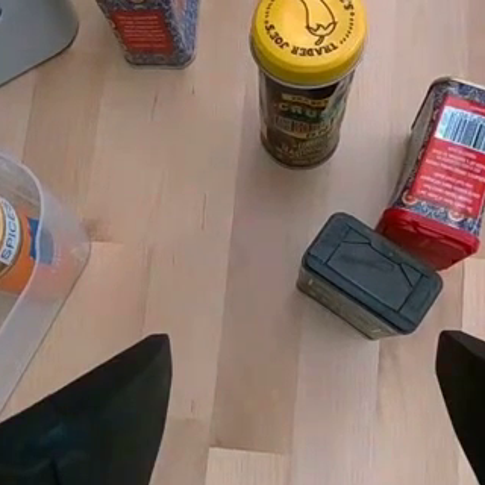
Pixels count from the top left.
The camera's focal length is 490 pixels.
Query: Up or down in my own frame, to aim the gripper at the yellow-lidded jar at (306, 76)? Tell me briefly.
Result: Move up.
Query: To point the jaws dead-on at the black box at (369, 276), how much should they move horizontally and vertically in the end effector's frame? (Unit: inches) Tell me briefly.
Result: Go 1.5 in right and 0.9 in down.
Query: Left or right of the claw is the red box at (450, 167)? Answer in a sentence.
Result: Measured against the claw, the red box at (450, 167) lies right.
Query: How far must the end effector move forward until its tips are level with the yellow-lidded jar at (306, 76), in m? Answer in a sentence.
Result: Measured along the approach axis, the fingertips are short of the yellow-lidded jar at (306, 76) by 0.126 m.
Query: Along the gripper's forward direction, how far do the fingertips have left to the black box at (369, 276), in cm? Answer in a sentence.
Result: The fingertips would draw level with the black box at (369, 276) after a forward move of 10.5 cm.
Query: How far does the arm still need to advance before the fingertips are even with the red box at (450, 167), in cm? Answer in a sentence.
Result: Moving straight along its axis, the tool tip reaches the level of the red box at (450, 167) after 14.1 cm.
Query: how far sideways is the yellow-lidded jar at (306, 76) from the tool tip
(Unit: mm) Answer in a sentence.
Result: Centering the tool tip on the yellow-lidded jar at (306, 76) calls for a sideways translation of 11 mm right.
